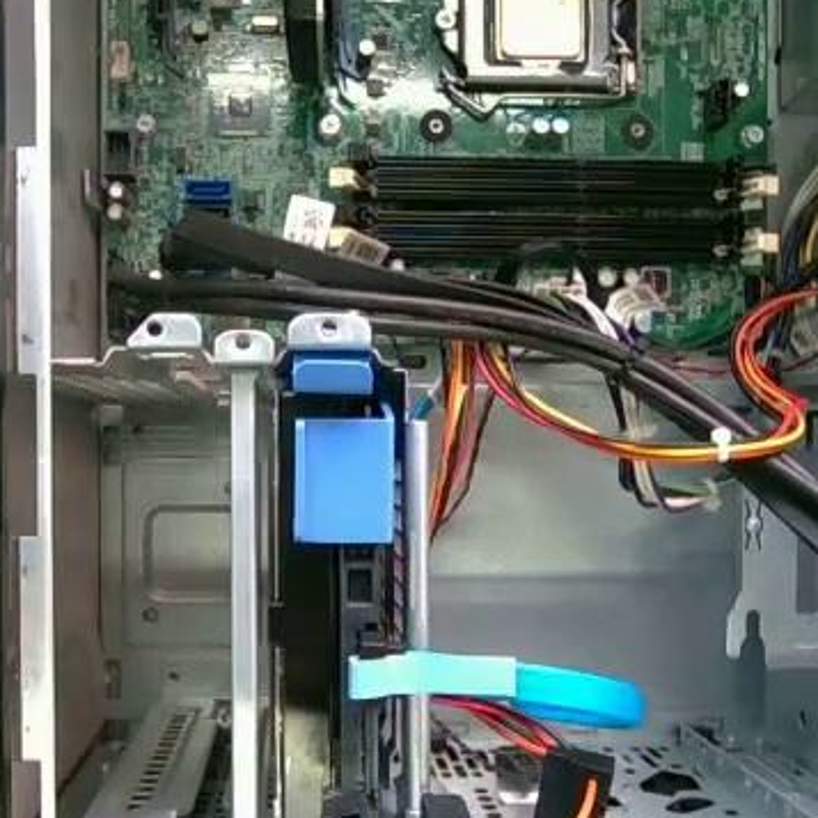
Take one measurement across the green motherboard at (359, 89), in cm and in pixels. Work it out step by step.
Physical span ~ 24.6 cm
Opposite edges: (104, 89), (768, 89)
Span in pixels = 768 - 104 = 664 px
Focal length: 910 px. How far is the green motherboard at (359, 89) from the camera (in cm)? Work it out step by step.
Depth = focal length * physical span / span in pixels = 910 * 24.6 / 664 = 33.7 cm
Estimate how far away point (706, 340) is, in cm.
33.0
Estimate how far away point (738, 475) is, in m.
0.262
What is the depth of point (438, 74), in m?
0.330
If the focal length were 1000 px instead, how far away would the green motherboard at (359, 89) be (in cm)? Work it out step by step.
Depth = focal length * physical span / span in pixels = 1000 * 24.6 / 664 = 37.0 cm
